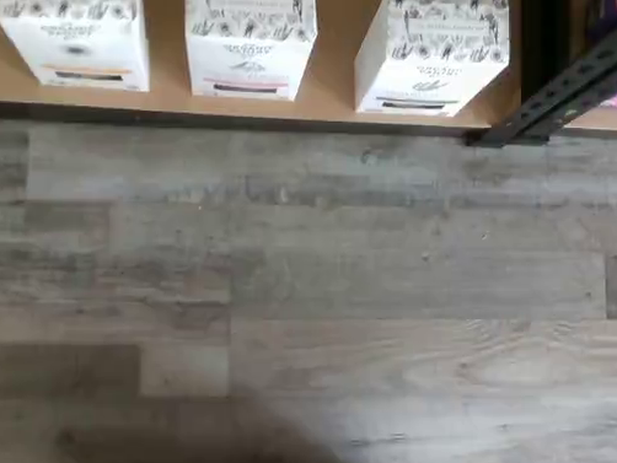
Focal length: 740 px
what depth is pixel 132,187 at
(in cm) Leave out the unit.
Answer:
91
How far would I have to move to get from pixel 579,127 to pixel 132,187 in a straight line in cm? Leave out the unit.
Answer:
56
What's the straight distance from pixel 511,187 over to pixel 451,113 in cm? Leave out the unit.
Answer:
15
What's the depth of pixel 396,265 in this frame in cm? Leave out the unit.
Answer:
94
